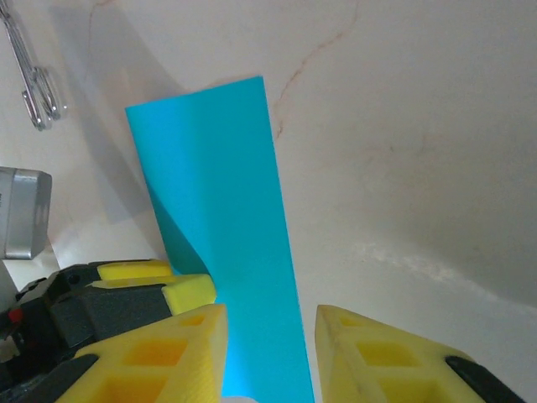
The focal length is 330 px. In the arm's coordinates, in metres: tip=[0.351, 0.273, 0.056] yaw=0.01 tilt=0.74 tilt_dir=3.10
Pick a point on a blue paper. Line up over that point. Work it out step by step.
Blue paper: pixel (205, 147)
Where the gripper would land: (349, 256)
Gap right in the picture ≈ -0.081 m
Gap up in the picture ≈ 0.027 m
Picture right, in the arm's axes = (cos(yaw), sin(yaw)) = (cos(0.01), sin(0.01)) = (1.000, 0.010)
Picture up, in the arm's axes = (-sin(yaw), cos(yaw)) = (-0.010, 1.000)
Move = gap right · picture right + gap up · picture up = -0.081 · (1.000, 0.010) + 0.027 · (-0.010, 1.000) = (-0.081, 0.026) m
Goal = tip + move = (0.351, 0.273) + (-0.081, 0.026) = (0.270, 0.299) m
Distance to move = √((-0.081)² + 0.026²) = 0.085 m
Lined up already (within 0.02 m)? 0.085 ≥ 0.02, so no
